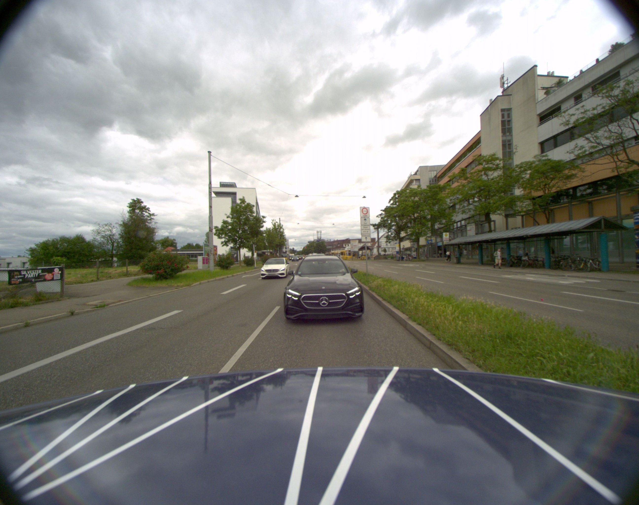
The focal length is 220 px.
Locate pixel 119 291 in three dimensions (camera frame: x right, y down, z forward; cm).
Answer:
(-1018, 185, 1136)

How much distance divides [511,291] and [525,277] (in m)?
7.74

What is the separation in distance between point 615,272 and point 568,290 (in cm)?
910

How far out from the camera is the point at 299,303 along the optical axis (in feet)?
15.9

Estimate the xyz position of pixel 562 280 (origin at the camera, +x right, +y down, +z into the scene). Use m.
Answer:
(14.21, 1.52, 13.19)

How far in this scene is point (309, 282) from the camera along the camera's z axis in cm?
573

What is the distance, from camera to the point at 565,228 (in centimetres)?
1574

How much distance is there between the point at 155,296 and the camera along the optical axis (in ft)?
33.4

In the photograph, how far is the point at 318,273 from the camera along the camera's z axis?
7.79 meters

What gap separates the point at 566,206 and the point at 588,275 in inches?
616

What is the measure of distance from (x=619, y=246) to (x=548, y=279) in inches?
494

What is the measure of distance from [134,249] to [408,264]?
52081 mm

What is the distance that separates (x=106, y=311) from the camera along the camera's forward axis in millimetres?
7582

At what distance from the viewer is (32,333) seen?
5441 millimetres

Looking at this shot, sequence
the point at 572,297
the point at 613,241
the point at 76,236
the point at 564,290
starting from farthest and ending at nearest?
the point at 76,236
the point at 613,241
the point at 564,290
the point at 572,297

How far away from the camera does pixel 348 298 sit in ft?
17.1

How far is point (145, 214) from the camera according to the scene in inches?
2020

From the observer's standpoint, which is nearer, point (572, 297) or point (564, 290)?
point (572, 297)

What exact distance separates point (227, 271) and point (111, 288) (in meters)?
8.41

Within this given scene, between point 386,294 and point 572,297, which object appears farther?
point 572,297

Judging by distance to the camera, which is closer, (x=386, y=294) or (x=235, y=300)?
(x=386, y=294)

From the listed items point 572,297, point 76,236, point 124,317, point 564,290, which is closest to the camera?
point 124,317

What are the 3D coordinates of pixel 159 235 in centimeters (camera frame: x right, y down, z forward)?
(-3511, -426, 4873)
